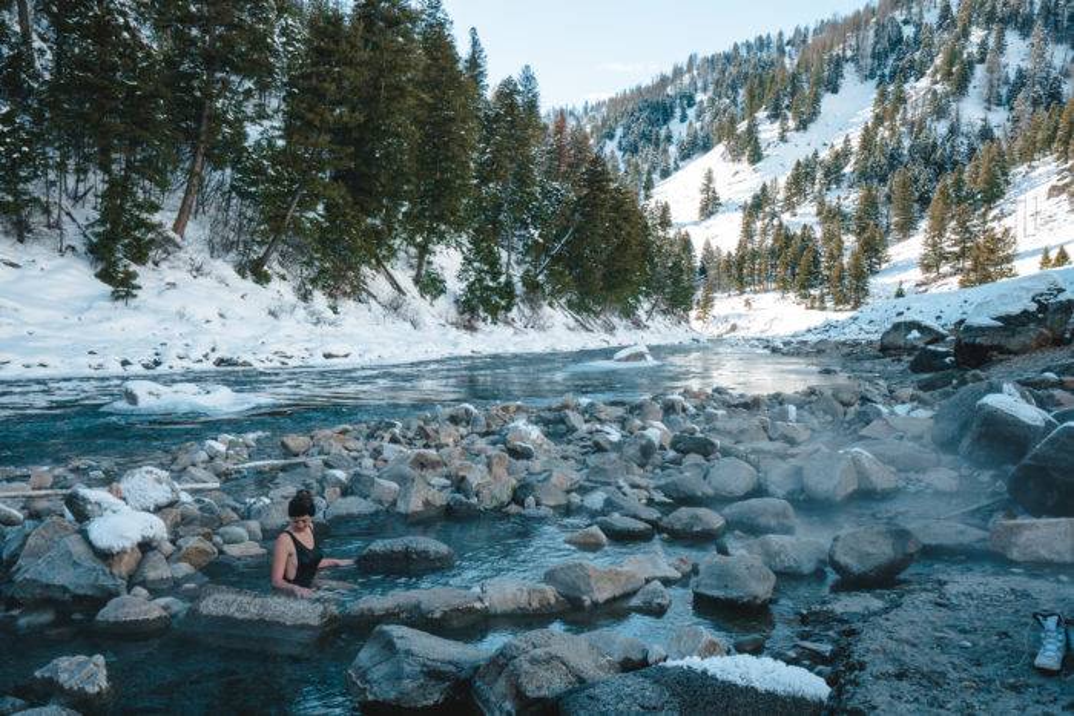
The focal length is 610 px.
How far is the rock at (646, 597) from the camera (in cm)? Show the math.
Edge pixels: (626, 603), (671, 603)
Physical size ≈ 34.3 cm
Size in pixels = 671 - 626 = 45 px
Distance = focal length · physical size / size in pixels = 610 · 34.3 / 45 = 465.0 cm
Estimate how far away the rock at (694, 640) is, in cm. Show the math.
Edge pixels: (667, 648), (727, 645)
Physical size ≈ 37.0 cm
Size in pixels = √((727 - 667)² + (648 - 645)²) = 60 px
Distance = focal length · physical size / size in pixels = 610 · 37.0 / 60 = 376.2 cm
